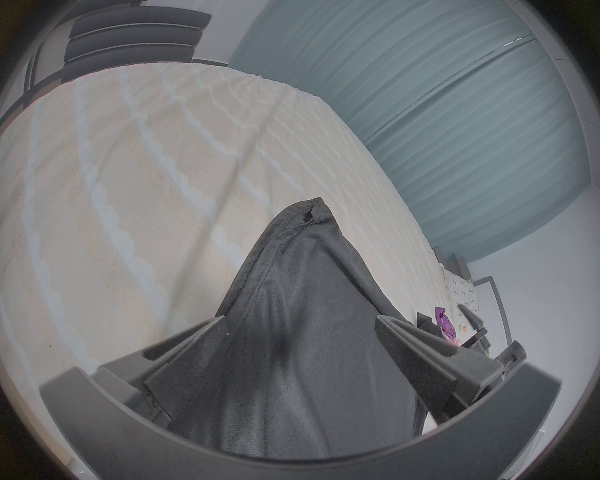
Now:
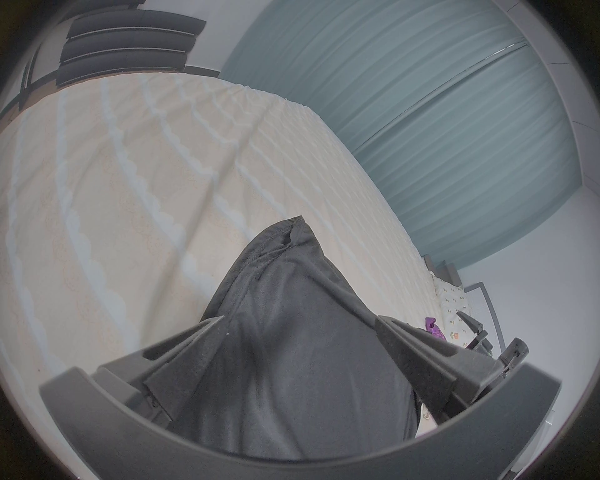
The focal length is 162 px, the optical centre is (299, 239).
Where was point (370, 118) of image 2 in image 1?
[380, 108]
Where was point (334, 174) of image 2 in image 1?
[347, 162]
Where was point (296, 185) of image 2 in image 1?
[312, 169]
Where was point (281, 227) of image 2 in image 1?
[302, 206]
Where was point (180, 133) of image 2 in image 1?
[202, 118]
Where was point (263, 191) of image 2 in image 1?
[283, 173]
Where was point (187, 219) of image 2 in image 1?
[216, 193]
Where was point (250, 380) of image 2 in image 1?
[277, 349]
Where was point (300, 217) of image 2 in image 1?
[319, 199]
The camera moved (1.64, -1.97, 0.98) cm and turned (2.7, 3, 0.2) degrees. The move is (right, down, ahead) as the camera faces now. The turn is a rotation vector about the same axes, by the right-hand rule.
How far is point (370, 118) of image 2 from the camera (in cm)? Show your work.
Same point in image 1: (380, 108)
Lens distortion: too large to triangulate
Estimated depth ≈ 102.2 cm
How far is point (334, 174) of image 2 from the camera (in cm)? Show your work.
Same point in image 1: (347, 162)
Lens distortion: too large to triangulate
Estimated depth ≈ 49.9 cm
